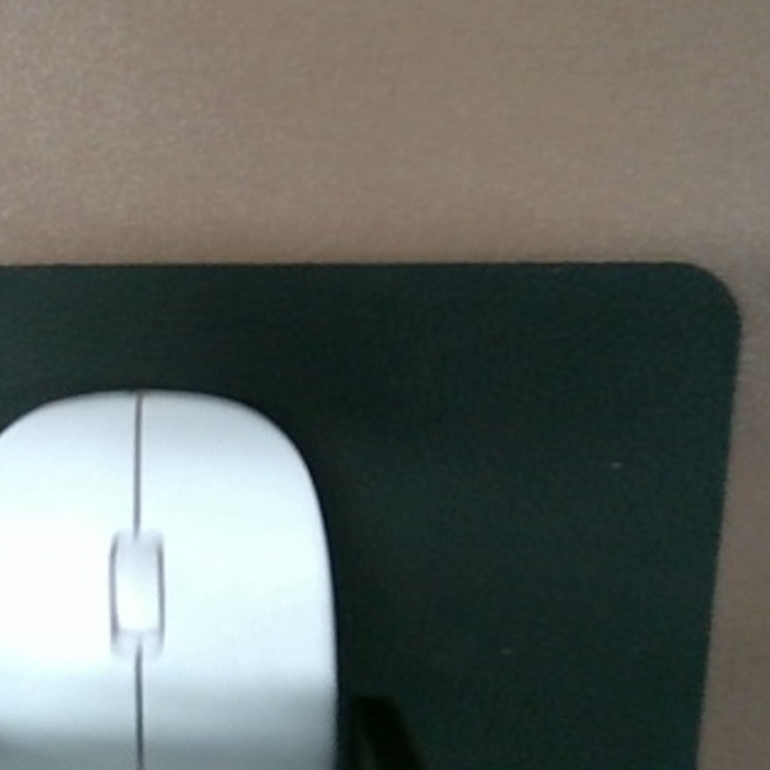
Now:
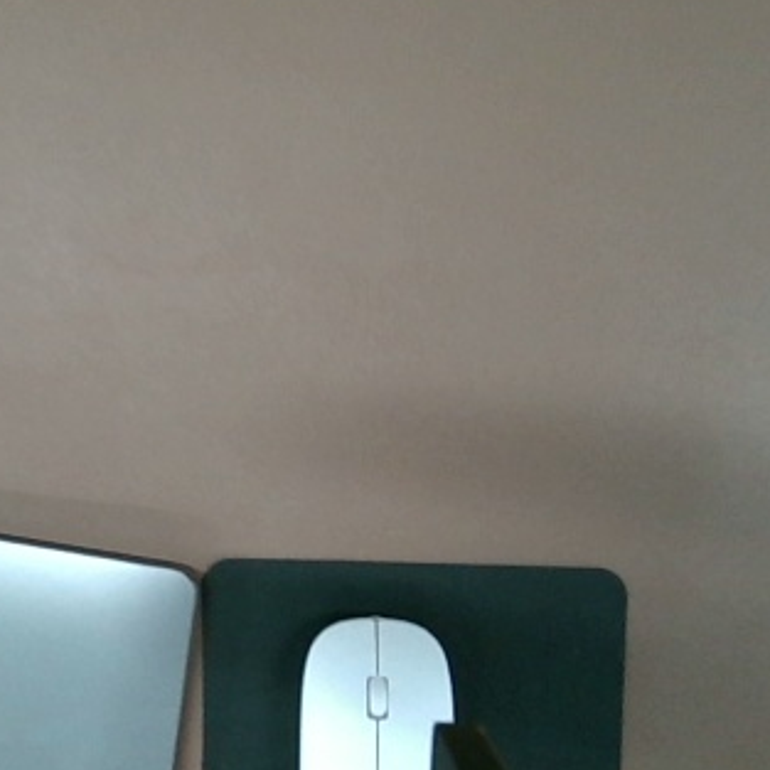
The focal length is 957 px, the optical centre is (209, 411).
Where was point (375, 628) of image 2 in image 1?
[134, 419]
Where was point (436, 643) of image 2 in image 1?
[278, 438]
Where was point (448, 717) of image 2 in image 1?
[311, 614]
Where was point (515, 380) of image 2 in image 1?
out of view
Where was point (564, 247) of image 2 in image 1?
out of view
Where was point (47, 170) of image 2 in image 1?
out of view
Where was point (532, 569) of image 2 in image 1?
[513, 256]
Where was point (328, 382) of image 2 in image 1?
out of view
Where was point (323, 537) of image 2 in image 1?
[8, 196]
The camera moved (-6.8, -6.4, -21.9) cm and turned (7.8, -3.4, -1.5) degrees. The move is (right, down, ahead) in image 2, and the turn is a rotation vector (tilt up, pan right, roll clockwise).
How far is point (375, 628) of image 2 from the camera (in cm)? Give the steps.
Match in image 1: (134, 419)
Lens distortion: small
Without the rotation = (134, 419) rotated by (-7.8, 3.4, 1.5) degrees = (189, 549)
Parallax in x = 189 - 375 = -186 px
Pixels from centre = 189 - 209 = -20 px
Depth = (focal length * move right - pixels from centre * move ahead) / parallax = (957 * (-6.8) - (-20) * (-21.9)) / (-186) = (-6507.6 - 438) / (-186) = -6945.6 / (-186) = 37.3 cm
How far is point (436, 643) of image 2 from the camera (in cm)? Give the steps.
Match in image 1: (278, 438)
Lens distortion: small
Without the rotation = (278, 438) rotated by (-7.8, 3.4, 1.5) degrees = (334, 573)
Parallax in x = 334 - 436 = -102 px
Pixels from centre = 334 - 209 = 125 px
Depth = (focal length * move right - pixels from centre * move ahead) / parallax = (957 * (-6.8) - 125 * (-21.9)) / (-102) = (-6507.6 - (-2737.5)) / (-102) = -3770.1 / (-102) = 37.0 cm
